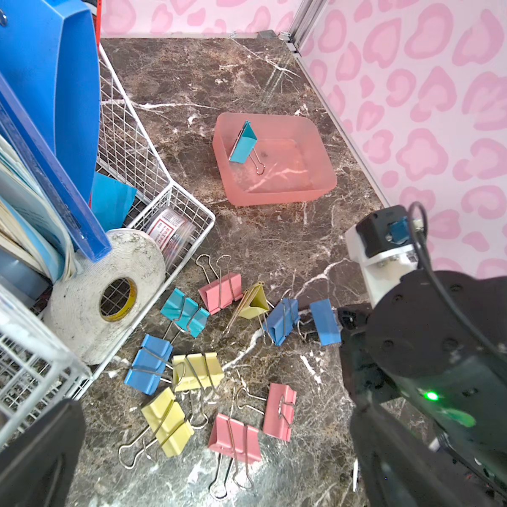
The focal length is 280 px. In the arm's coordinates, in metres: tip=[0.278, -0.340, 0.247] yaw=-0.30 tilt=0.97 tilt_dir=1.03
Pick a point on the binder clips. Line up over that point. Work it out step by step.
Binder clips: at (197, 372)
Spot straight below the gripper: (147, 406)
Error right in the image ≈ 0.048 m
Error up in the image ≈ 0.031 m
Image right, in the arm's axes = (cos(yaw), sin(yaw)) = (cos(-0.30), sin(-0.30)) = (0.955, -0.296)
Image up, in the arm's axes = (-sin(yaw), cos(yaw)) = (0.296, 0.955)
Move = error right × image right + error up × image up = 0.048 × (0.955, -0.296) + 0.031 × (0.296, 0.955) = (0.055, 0.015) m
New position = tip + move = (0.278, -0.340) + (0.055, 0.015) = (0.333, -0.325) m
Length of the move = √(0.055² + 0.015²) = 0.057 m
Lined up before the move (within 0.02 m)? 0.057 ≥ 0.02, so no
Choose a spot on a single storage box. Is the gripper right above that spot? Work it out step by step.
Single storage box: at (276, 193)
Spot straight below the gripper: (147, 406)
Error right in the image ≈ 0.161 m
Error up in the image ≈ 0.264 m
Image right, in the arm's axes = (cos(yaw), sin(yaw)) = (cos(-0.30), sin(-0.30)) = (0.955, -0.296)
Image up, in the arm's axes = (-sin(yaw), cos(yaw)) = (0.296, 0.955)
Move = error right × image right + error up × image up = 0.161 × (0.955, -0.296) + 0.264 × (0.296, 0.955) = (0.232, 0.204) m
New position = tip + move = (0.278, -0.340) + (0.232, 0.204) = (0.510, -0.136) m
Length of the move = √(0.232² + 0.204²) = 0.309 m
Lined up (within 0.02 m)? 0.309 ≥ 0.02, so no
